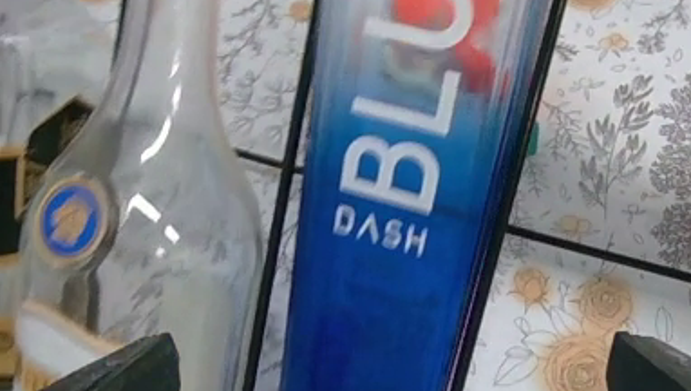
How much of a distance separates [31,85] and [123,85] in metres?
0.05

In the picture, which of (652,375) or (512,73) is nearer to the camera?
(652,375)

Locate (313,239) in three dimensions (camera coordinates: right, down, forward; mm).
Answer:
(-10, 15, 252)

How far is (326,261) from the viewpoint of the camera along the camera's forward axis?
0.829ft

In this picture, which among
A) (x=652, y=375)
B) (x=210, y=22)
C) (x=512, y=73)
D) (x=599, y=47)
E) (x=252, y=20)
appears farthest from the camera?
(x=252, y=20)

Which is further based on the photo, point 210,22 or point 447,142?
point 210,22

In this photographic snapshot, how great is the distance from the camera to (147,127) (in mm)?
281

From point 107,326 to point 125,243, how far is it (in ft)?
0.10

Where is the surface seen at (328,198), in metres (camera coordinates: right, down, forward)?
(-0.005, 0.001, 0.245)

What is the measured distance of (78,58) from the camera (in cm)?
32.5

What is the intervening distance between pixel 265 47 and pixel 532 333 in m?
0.27

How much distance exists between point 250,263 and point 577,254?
19.4 centimetres

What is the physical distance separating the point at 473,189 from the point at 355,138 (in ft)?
0.13

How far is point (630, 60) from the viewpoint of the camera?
0.48m

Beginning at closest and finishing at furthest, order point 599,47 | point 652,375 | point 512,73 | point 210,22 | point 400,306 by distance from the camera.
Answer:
point 652,375 < point 512,73 < point 400,306 < point 210,22 < point 599,47

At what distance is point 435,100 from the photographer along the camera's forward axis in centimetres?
22.5

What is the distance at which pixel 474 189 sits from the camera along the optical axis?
23.4 cm

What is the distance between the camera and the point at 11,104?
30.8 centimetres

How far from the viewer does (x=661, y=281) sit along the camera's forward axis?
392 mm

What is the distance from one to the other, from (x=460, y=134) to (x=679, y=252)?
23.0 centimetres

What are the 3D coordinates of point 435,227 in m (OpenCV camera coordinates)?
(0.028, 0.010, 0.239)

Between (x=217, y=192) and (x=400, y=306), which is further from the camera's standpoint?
(x=217, y=192)

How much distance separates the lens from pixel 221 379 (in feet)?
1.00
